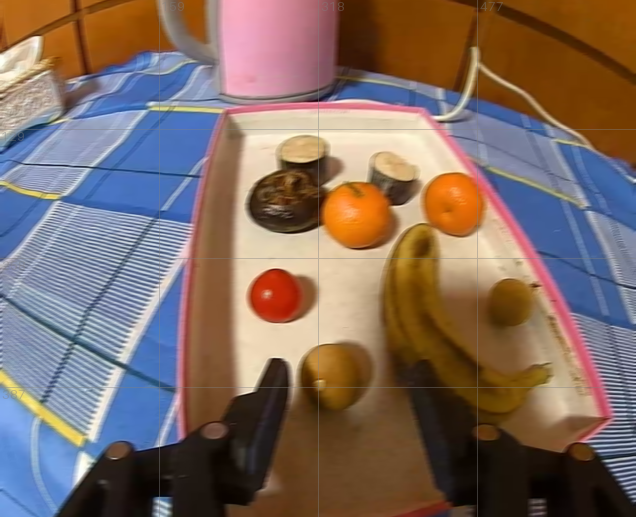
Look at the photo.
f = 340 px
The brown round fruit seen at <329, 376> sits 12.5 centimeters from the camera.
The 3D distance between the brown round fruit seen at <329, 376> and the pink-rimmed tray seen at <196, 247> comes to 9.4 centimeters.
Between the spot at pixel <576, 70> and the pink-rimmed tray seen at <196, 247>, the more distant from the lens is the spot at pixel <576, 70>.
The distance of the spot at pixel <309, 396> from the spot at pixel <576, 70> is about 58.3 centimeters.
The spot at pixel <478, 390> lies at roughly 12.0 centimeters from the camera.
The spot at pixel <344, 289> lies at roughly 18.2 centimeters from the camera.
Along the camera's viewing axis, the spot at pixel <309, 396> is 12.8 centimeters out.
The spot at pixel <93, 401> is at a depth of 13.1 centimeters.
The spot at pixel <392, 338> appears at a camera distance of 14.3 centimeters.
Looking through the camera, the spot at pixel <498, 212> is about 19.7 centimeters away.
